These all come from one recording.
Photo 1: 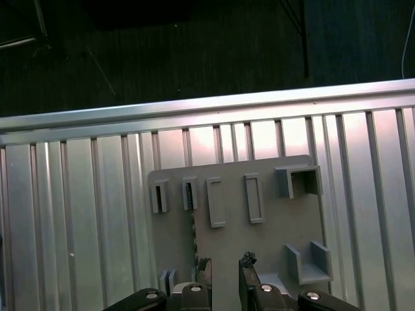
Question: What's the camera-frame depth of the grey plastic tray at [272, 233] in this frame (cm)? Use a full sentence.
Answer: Looking through the camera, the grey plastic tray at [272, 233] is about 31.6 cm away.

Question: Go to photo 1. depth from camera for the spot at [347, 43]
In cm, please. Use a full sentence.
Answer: The depth of the spot at [347, 43] is 112.9 cm.

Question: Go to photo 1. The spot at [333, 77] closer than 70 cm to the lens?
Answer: No.

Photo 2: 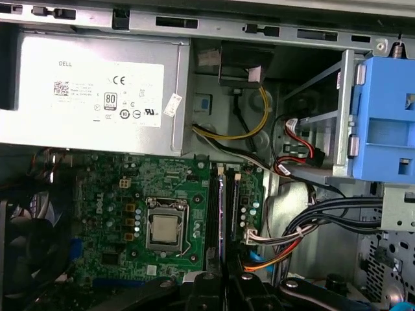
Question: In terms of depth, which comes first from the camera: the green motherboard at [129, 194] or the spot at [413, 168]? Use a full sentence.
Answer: Of the green motherboard at [129, 194] and the spot at [413, 168], the camera is closer to the spot at [413, 168].

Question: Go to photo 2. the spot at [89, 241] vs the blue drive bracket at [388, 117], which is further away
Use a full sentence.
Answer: Of the spot at [89, 241] and the blue drive bracket at [388, 117], the one sitting further away is the spot at [89, 241].

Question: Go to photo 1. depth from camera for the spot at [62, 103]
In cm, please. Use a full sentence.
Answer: The camera sees the spot at [62, 103] at a depth of 110.4 cm.

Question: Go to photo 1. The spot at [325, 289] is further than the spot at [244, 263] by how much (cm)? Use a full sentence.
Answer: The difference in camera distance, the spot at [325, 289] minus the spot at [244, 263], is 16.4 cm.

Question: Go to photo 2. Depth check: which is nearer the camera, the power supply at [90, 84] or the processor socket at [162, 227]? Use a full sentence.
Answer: Comparing the power supply at [90, 84] with the processor socket at [162, 227], the nearer to the camera is the power supply.

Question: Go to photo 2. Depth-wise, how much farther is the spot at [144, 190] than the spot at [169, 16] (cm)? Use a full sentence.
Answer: Depth-wise, the spot at [144, 190] exceeds the spot at [169, 16] by 15.6 cm.

